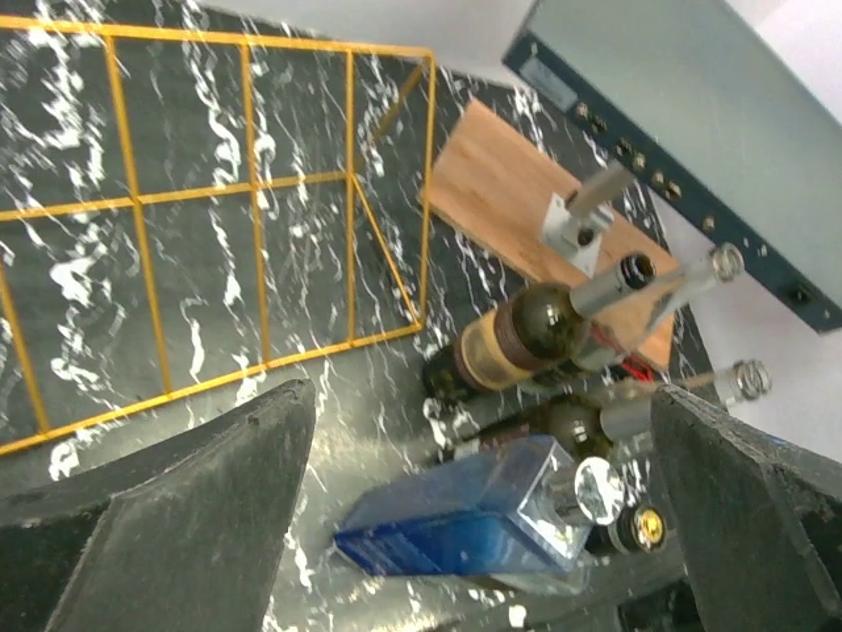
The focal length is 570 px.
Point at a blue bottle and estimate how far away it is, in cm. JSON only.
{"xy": [496, 512], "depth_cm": 31.5}
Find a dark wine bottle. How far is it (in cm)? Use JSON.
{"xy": [632, 533], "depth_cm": 34.6}
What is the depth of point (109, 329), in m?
0.474
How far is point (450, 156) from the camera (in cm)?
75.5
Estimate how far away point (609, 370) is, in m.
0.786
